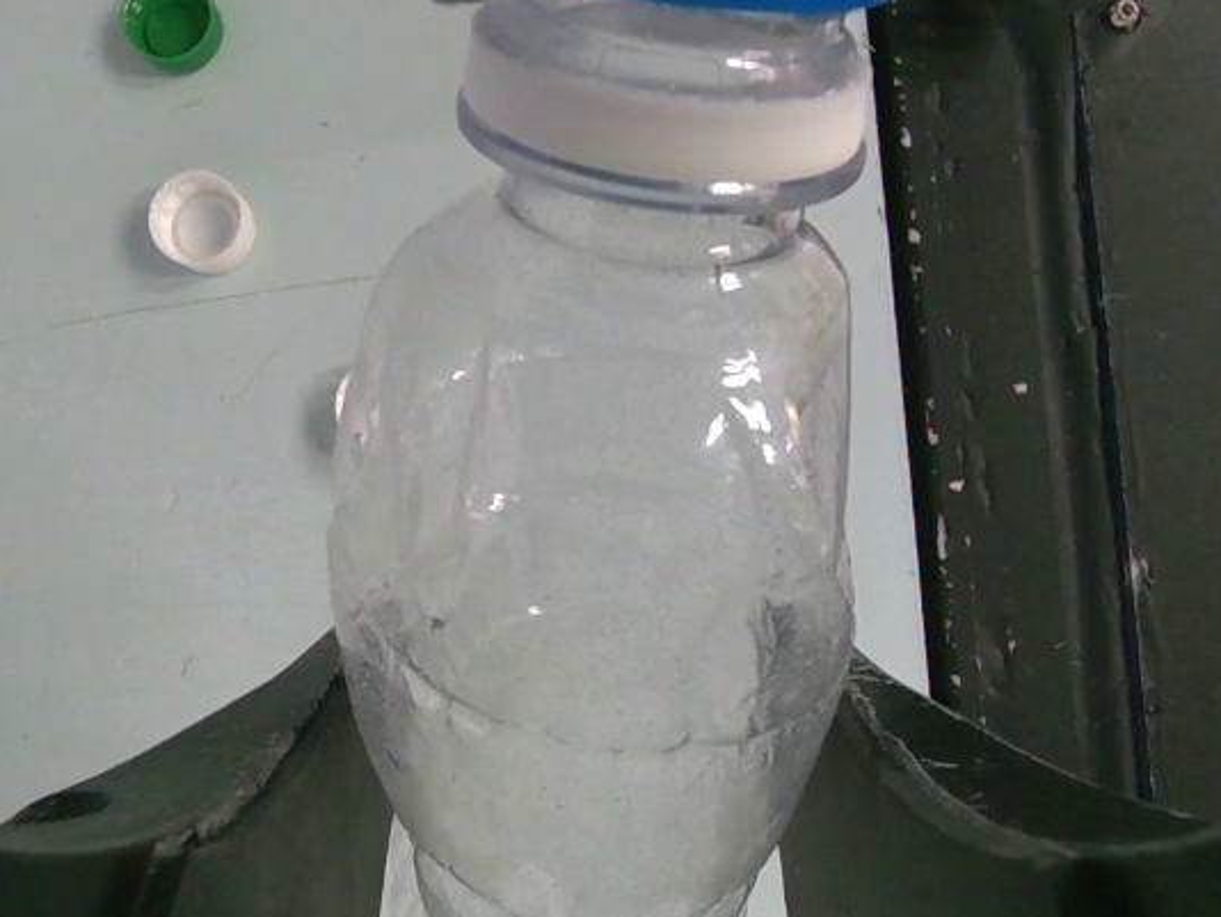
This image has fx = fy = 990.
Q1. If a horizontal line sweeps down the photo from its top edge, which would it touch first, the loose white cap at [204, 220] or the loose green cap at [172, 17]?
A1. The loose green cap.

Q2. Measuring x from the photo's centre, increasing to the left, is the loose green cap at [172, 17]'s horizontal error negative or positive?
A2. Positive.

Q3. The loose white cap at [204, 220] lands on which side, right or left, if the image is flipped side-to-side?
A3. Right.

